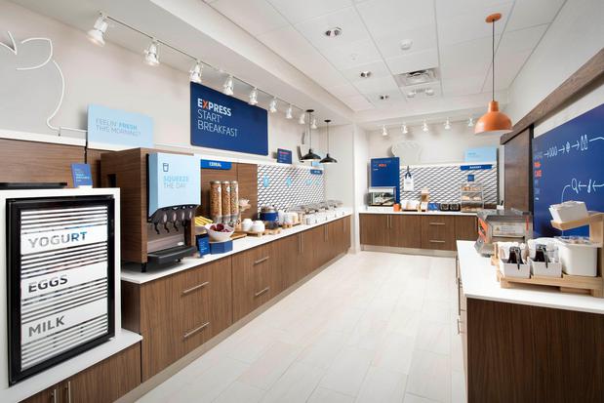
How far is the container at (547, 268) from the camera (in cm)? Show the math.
Opposite edges: (530, 267), (562, 269)
True span ≈ 19.8 cm
Span in the image = √((562 − 530)² + (269 − 267)²) = 32 px
Focal length ≈ 270 px
Distance = focal length × true span ÷ span in the image = 270 × 19.8 ÷ 32 = 167.1 cm
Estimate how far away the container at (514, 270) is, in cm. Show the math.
Opposite edges: (499, 267), (530, 272)
True span ≈ 20.0 cm
Span in the image = √((530 − 499)² + (272 − 267)²) = 31 px
Distance = focal length × true span ÷ span in the image = 270 × 20.0 ÷ 31 = 174.2 cm
